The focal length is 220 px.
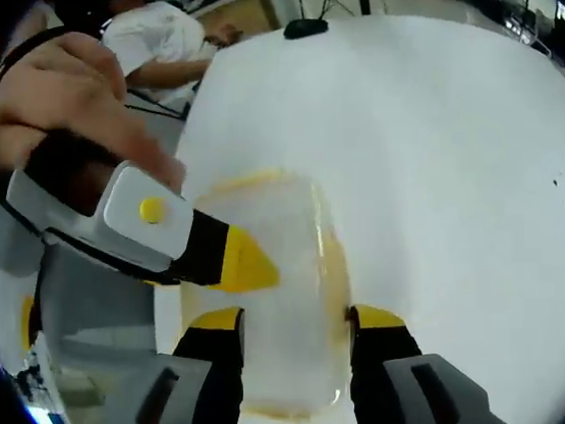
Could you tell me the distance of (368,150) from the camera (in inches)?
8.54

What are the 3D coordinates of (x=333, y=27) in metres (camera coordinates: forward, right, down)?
(0.338, 0.106, -0.412)

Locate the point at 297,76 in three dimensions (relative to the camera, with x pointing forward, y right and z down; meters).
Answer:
(0.295, 0.022, -0.215)

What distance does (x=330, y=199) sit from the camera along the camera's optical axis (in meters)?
0.213

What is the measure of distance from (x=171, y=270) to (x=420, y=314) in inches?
7.68

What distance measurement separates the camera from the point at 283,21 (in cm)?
143.7

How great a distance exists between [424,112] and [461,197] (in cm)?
12.0

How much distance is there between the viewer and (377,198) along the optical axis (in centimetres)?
19.7

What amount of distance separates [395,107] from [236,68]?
1.058 feet

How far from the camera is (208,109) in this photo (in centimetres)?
33.8

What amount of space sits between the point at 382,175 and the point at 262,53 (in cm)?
36.6

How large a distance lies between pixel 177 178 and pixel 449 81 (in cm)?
37.7

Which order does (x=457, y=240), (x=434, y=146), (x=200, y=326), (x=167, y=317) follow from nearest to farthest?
(x=200, y=326) → (x=457, y=240) → (x=434, y=146) → (x=167, y=317)

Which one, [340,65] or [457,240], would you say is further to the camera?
[340,65]

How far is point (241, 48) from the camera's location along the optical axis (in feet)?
1.328

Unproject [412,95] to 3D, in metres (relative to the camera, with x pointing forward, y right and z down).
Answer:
(0.222, 0.175, -0.159)

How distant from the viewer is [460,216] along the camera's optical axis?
16.1 centimetres

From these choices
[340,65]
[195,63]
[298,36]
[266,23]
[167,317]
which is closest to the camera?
[167,317]

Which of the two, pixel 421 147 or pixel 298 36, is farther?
pixel 298 36

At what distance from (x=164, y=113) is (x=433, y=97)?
1.441ft

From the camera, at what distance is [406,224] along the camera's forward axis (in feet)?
0.590

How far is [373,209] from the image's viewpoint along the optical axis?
0.195 meters
